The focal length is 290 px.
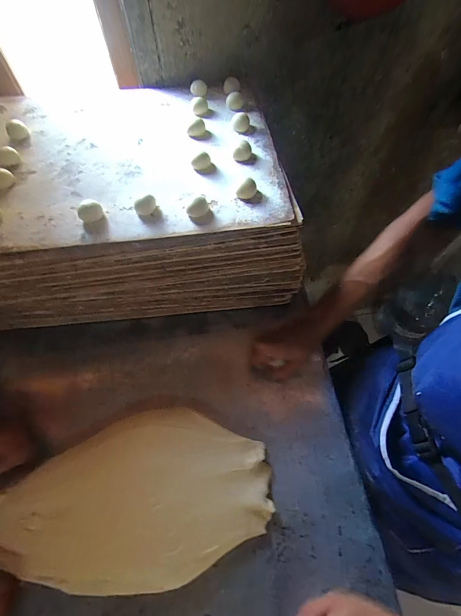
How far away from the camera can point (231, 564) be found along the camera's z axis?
372 mm

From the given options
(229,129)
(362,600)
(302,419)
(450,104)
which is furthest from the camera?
(450,104)

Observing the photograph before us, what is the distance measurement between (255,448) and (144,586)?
0.210 metres

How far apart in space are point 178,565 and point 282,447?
0.198 m

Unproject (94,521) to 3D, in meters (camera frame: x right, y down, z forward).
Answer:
(-0.175, 0.274, 0.368)

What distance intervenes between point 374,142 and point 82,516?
1.052m

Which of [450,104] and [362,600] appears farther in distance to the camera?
[450,104]

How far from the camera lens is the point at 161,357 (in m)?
0.518

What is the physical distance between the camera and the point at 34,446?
430 millimetres

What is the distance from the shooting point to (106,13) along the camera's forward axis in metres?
0.592

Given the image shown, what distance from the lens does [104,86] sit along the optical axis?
751mm

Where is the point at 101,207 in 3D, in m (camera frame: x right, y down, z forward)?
(-0.190, -0.148, 0.422)

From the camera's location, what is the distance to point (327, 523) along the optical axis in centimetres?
39.3

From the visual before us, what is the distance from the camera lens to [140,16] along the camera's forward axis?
541mm

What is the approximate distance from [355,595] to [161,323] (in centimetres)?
47.2

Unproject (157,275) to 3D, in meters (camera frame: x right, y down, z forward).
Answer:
(-0.119, -0.052, 0.467)

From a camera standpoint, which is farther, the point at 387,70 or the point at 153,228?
the point at 387,70

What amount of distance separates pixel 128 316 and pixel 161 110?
449mm

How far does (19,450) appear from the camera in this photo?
412 mm

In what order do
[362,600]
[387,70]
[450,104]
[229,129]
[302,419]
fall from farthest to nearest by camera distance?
[450,104]
[387,70]
[229,129]
[302,419]
[362,600]

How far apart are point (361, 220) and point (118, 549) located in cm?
116.2

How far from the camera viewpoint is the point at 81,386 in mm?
503

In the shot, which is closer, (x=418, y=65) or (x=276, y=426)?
(x=276, y=426)
